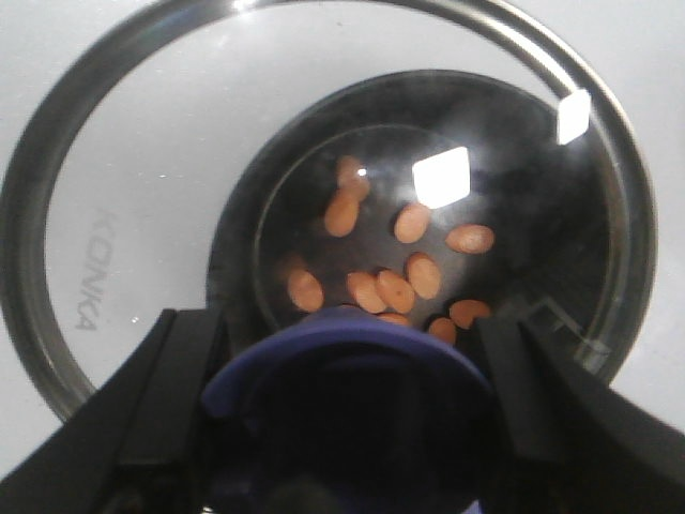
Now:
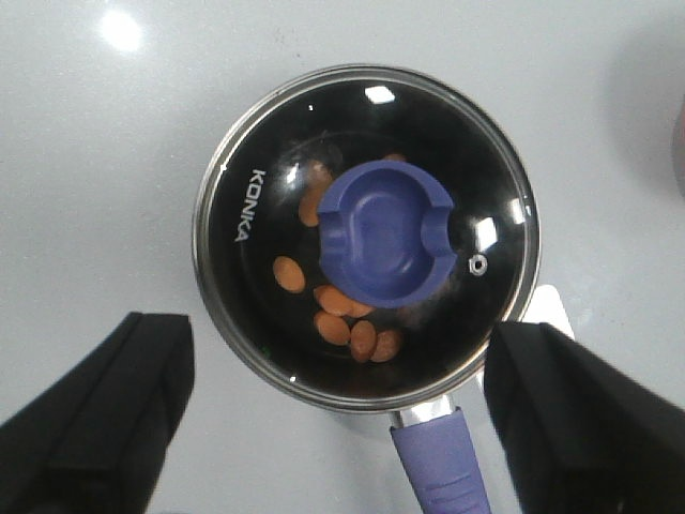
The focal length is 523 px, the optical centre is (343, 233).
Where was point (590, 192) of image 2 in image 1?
[664, 209]
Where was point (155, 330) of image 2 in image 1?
on the gripper
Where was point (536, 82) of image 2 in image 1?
[619, 71]
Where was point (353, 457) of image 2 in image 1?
hidden
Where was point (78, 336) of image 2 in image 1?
hidden
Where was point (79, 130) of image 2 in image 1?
hidden
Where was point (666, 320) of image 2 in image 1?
out of view
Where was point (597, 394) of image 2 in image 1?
on the gripper
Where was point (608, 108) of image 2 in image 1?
out of view
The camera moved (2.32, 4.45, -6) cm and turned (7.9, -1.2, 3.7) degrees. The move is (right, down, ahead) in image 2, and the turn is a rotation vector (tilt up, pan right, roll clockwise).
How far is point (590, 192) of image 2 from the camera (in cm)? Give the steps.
In image 1: (664, 209)
Lens distortion: small
Corrected for the turn = (664, 209) rotated by (-7.9, 1.2, -3.7) degrees = (680, 260)
Parallax in x = 680 - 590 = 90 px
Pixels from centre = 680 - 343 = 337 px
Depth = (focal length * move right - pixels from centre * move ahead) / parallax = (523 * 2.32 - 337 * (-6)) / 90 = (1213.36 - (-2022)) / 90 = 3235.36 / 90 = 35.9 cm
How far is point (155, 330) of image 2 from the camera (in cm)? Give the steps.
In image 1: it moves with the camera, so can't triangulate
Depth ≈ 9.8 cm
